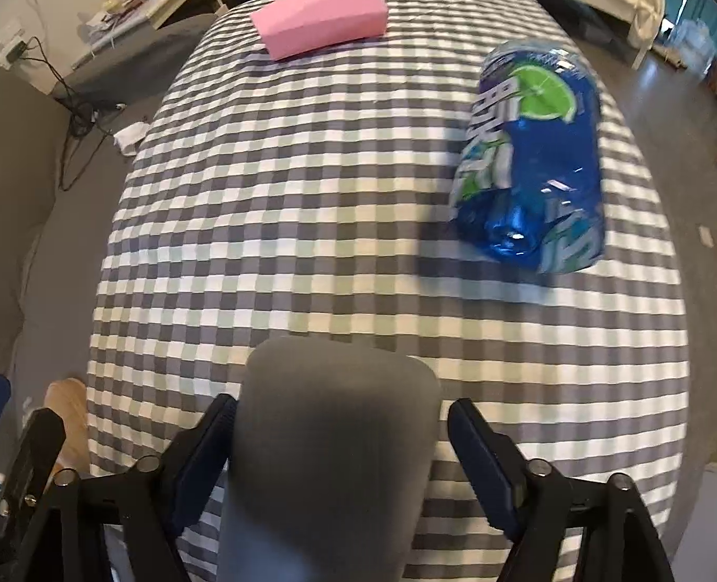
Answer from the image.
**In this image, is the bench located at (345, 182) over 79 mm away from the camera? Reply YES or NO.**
YES

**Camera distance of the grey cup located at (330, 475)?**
79 mm

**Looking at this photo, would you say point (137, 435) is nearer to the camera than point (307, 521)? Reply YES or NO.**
NO

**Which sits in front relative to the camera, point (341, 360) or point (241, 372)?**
Point (341, 360)

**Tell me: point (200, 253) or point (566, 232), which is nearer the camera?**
Point (566, 232)

